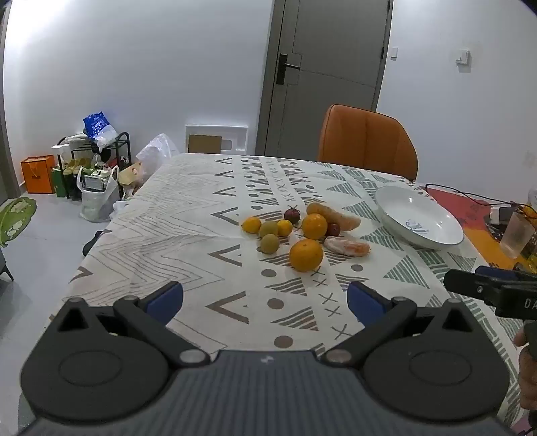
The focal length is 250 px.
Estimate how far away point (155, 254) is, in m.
0.299
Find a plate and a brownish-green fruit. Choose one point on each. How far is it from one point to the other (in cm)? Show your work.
Plate: pixel (415, 217), depth ≈ 46.8 cm
Brownish-green fruit: pixel (269, 244), depth ≈ 32.5 cm
Gap across the image ≈ 31.7 cm
Depth gap = 46.8 - 32.5 = 14.3 cm
Straight-line distance = sqrt(gap across the image^2 + depth gap^2) = sqrt(31.7^2 + 14.3^2) = 34.8 cm
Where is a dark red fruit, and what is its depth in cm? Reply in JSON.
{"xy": [332, 230], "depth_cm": 37.1}
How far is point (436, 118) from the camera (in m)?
1.049
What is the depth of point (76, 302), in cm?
7.1
